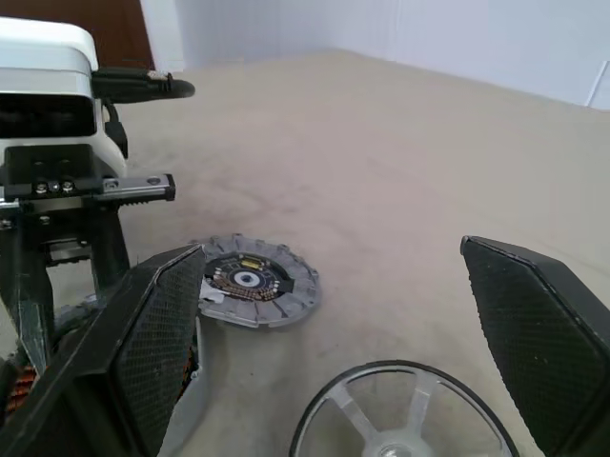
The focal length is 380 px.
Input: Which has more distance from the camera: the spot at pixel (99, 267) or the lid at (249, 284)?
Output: Probably the lid at (249, 284).
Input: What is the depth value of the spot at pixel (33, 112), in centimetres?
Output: 13.2 cm.
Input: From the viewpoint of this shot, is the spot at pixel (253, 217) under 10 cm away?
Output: nope
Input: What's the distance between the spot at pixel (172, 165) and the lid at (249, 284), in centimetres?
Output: 21.9 cm or so.
